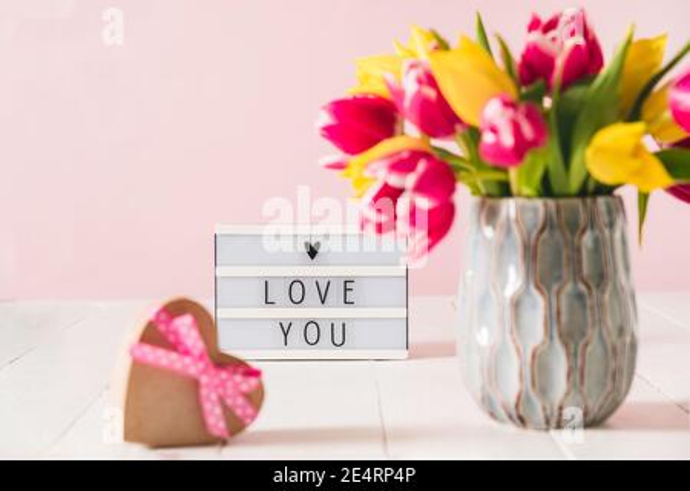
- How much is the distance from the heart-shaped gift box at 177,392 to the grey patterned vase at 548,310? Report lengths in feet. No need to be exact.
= 1
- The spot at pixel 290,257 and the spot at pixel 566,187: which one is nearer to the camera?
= spot at pixel 566,187
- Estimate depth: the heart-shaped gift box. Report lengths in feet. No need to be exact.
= 4
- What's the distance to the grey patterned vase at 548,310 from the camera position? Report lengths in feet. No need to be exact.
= 4
